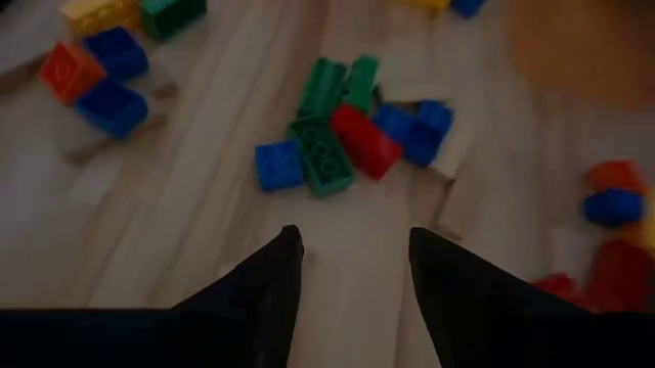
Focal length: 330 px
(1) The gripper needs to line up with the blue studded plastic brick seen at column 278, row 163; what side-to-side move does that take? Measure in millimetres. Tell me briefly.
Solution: Something like 50 millimetres left.
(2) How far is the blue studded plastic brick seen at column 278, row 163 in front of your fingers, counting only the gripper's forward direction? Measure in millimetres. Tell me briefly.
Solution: Still 150 millimetres.
